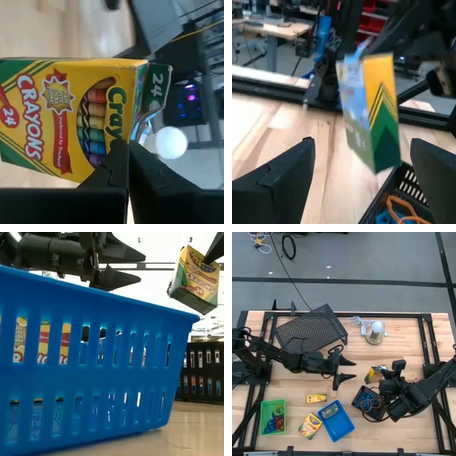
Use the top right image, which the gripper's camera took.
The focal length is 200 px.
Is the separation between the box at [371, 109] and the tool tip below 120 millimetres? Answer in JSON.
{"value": true}
